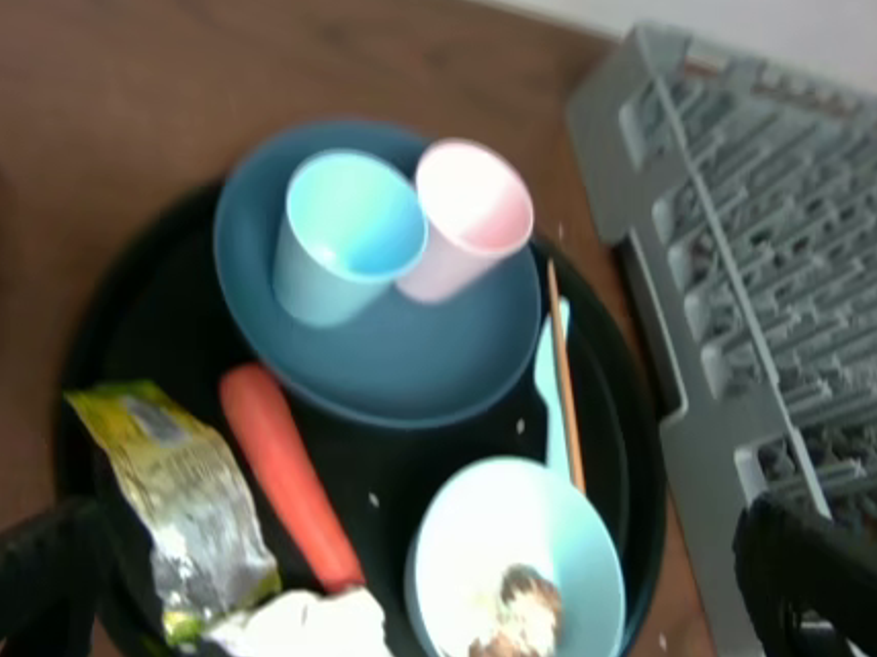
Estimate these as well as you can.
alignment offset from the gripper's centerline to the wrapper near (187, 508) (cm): 10.4 to the left, then 13.9 down
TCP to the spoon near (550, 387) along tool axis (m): 0.298
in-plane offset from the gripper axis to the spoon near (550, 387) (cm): 8.1 to the right, then 17.7 down
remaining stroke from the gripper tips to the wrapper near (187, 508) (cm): 14.7
